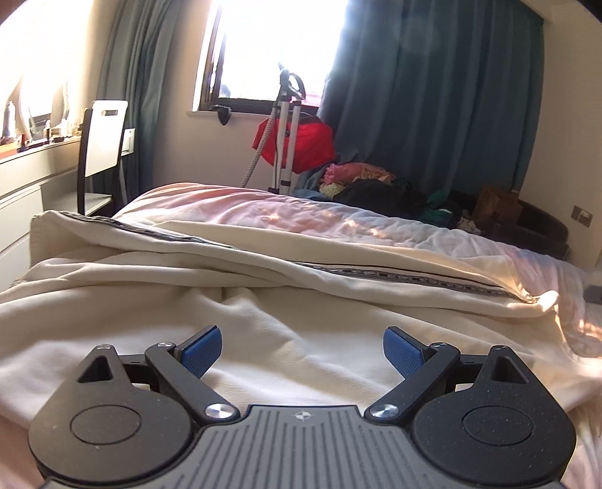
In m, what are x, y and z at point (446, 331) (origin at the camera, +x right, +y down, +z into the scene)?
(0.169, 0.084, 0.294)

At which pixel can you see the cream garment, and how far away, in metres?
[301, 301], 0.315 metres

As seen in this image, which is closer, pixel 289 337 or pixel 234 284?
pixel 289 337

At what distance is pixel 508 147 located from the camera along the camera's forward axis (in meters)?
1.463

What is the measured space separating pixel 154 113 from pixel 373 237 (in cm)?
160.5

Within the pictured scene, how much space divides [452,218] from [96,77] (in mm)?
2327

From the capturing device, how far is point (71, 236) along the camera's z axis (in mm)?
295

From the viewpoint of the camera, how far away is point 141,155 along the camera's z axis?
1.513 m

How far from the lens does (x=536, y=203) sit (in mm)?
1414

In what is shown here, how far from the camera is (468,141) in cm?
147.8

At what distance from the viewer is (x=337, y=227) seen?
2.027ft

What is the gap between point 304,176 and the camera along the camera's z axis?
1.490m

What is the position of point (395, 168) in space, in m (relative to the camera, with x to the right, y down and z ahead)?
(0.563, -0.566, 1.592)

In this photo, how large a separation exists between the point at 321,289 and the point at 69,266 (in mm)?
289

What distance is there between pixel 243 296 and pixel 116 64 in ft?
6.360

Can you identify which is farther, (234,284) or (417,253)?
(417,253)

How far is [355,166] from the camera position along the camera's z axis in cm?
143.2

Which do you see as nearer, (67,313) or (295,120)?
(67,313)
